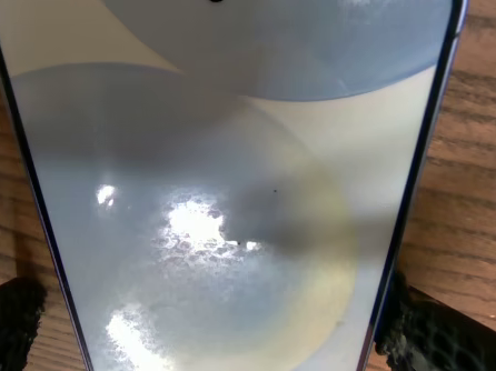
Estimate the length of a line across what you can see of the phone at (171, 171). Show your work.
True span ≈ 8.1 cm
Edge pixels: (28, 171), (419, 171)
Span in the image = 419 - 28 = 391 px
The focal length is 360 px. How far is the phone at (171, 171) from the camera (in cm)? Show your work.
Distance = focal length × true span / span in the image = 360 × 8.1 / 391 = 7.5 cm
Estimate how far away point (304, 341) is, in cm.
9.3
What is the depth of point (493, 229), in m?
0.084
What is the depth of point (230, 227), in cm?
7.7
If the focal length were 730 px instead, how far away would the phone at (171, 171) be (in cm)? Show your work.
Distance = focal length × true span / span in the image = 730 × 8.1 / 391 = 15.1 cm
